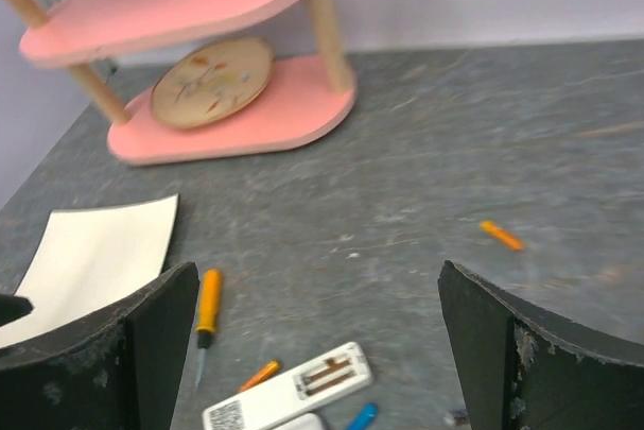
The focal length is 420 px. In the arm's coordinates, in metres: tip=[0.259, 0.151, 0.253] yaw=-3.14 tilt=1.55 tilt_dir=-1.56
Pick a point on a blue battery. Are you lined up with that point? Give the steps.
Blue battery: pixel (367, 413)
Where the gripper would land if lowered straight down: (403, 422)
Error right in the image ~ -0.027 m
Error up in the image ~ 0.006 m
Image right, in the arm's axes = (cos(yaw), sin(yaw)) = (cos(-3.14), sin(-3.14)) = (-1.000, -0.002)
Image up, in the arm's axes = (-sin(yaw), cos(yaw)) = (0.002, -1.000)
Move = error right * image right + error up * image up = -0.027 * (-1.000, -0.002) + 0.006 * (0.002, -1.000) = (0.027, -0.006) m
Target = tip + move = (0.259, 0.151) + (0.027, -0.006) = (0.286, 0.145) m
Length of the move = sqrt(0.027**2 + (-0.006)**2) = 0.028 m
Lined up (within 0.02 m)? 0.028 >= 0.02, so no
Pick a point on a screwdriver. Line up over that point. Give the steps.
Screwdriver: pixel (210, 296)
Where the gripper would land if lowered straight down: (403, 422)
Error right in the image ~ -0.185 m
Error up in the image ~ 0.130 m
Image right, in the arm's axes = (cos(yaw), sin(yaw)) = (cos(-3.14), sin(-3.14)) = (-1.000, -0.002)
Image up, in the arm's axes = (-sin(yaw), cos(yaw)) = (0.002, -1.000)
Move = error right * image right + error up * image up = -0.185 * (-1.000, -0.002) + 0.130 * (0.002, -1.000) = (0.185, -0.130) m
Target = tip + move = (0.259, 0.151) + (0.185, -0.130) = (0.444, 0.021) m
Length of the move = sqrt(0.185**2 + (-0.130)**2) = 0.226 m
Lined up to begin with (within 0.02 m)? 0.226 >= 0.02, so no
